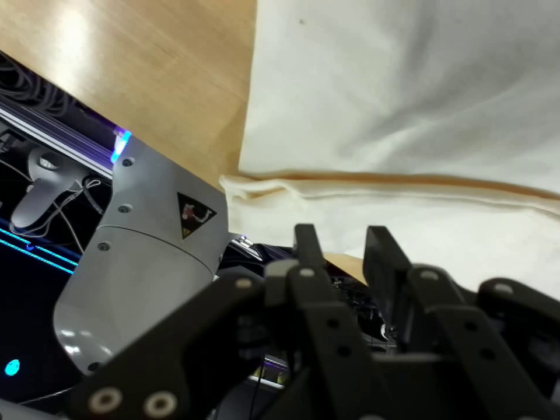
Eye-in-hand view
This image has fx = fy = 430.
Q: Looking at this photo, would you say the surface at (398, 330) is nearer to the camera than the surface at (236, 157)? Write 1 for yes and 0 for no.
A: 1
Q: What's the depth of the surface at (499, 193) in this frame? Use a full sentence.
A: The camera sees the surface at (499, 193) at a depth of 7.0 inches.
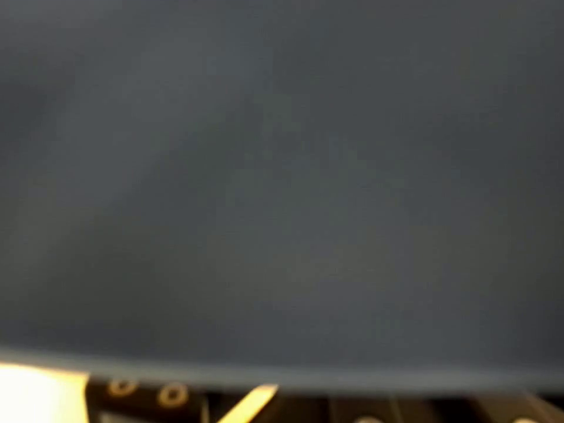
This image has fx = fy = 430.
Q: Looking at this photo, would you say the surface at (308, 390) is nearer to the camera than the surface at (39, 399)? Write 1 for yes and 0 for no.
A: 1
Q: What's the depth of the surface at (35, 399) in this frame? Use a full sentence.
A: The camera sees the surface at (35, 399) at a depth of 8.8 inches.
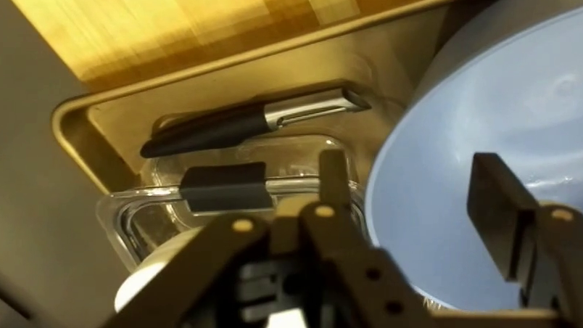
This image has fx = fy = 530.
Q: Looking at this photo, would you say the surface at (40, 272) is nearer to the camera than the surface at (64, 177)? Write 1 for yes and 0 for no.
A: 0
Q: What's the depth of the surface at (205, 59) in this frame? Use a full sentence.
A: The camera sees the surface at (205, 59) at a depth of 14.8 inches.
